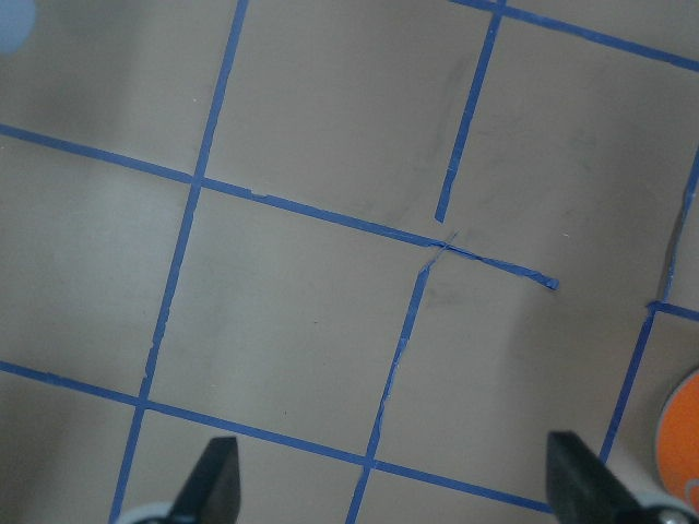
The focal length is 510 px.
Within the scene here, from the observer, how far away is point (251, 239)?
51.4 cm

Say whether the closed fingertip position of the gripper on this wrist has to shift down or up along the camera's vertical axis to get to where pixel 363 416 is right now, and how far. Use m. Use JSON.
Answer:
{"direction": "down", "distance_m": 0.102}

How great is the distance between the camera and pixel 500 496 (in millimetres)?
537

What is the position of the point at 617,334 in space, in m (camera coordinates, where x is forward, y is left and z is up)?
(0.524, -0.276, -0.073)

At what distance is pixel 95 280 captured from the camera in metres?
0.517

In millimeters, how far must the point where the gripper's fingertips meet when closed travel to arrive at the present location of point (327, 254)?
363

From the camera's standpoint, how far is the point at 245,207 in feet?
1.678

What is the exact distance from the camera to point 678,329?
524 millimetres

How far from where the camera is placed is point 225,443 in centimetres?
14.0

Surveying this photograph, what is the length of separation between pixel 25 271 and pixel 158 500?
0.905 feet

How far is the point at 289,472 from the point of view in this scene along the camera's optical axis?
53.3cm

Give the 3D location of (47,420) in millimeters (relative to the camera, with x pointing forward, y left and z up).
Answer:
(528, 317, -164)

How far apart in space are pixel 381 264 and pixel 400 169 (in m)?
0.097

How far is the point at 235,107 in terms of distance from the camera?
503mm

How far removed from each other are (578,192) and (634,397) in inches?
8.80

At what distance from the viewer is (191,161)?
19.98 inches

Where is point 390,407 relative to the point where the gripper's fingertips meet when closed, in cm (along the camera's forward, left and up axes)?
(36.8, -2.9, -9.2)

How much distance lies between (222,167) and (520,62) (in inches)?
12.35

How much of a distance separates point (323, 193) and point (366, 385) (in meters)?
0.203

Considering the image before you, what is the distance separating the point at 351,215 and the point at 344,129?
0.086 metres

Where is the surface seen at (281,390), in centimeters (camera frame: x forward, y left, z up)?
(52.6, 7.2, -13.1)

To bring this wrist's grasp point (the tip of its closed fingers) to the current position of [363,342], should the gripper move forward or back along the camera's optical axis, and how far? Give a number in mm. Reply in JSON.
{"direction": "forward", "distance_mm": 362}
